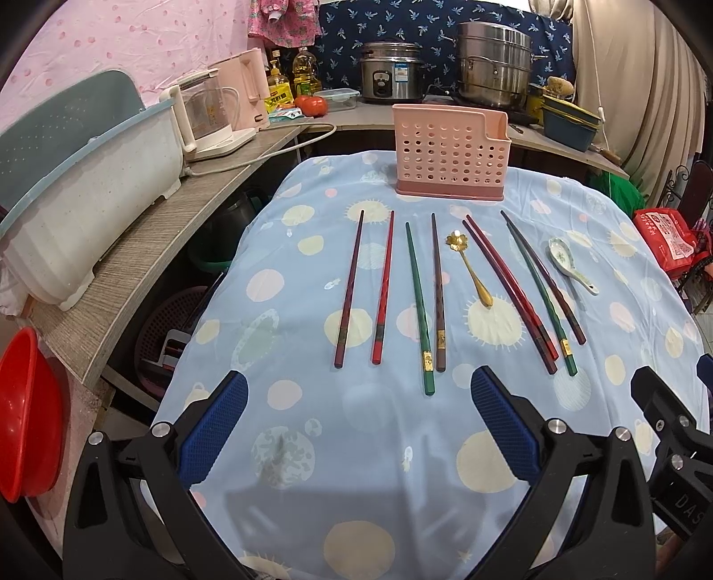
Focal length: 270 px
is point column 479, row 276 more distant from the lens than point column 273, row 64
no

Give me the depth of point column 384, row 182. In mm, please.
456 millimetres

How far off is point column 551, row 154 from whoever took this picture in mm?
645 millimetres

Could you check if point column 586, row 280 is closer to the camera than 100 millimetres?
no

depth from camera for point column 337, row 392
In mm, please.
215 millimetres

